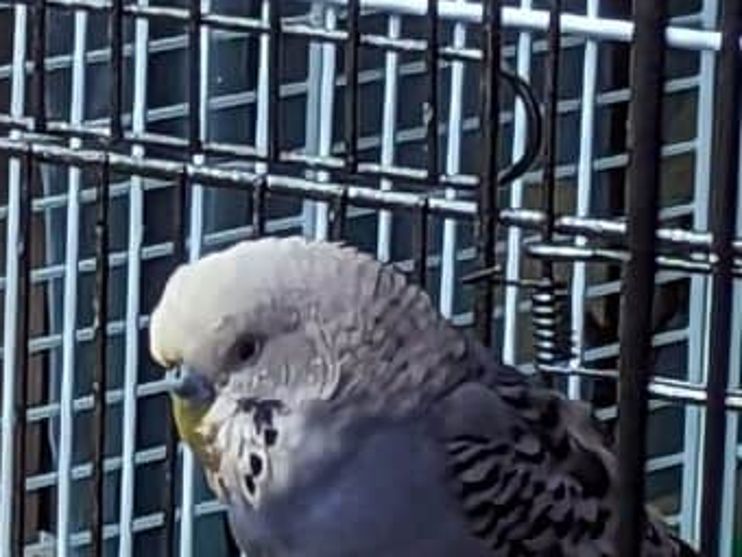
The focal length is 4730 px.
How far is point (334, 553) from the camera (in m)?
0.706
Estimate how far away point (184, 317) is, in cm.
71.1
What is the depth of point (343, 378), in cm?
71.4
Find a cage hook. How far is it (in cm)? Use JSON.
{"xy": [524, 105], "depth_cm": 77.8}
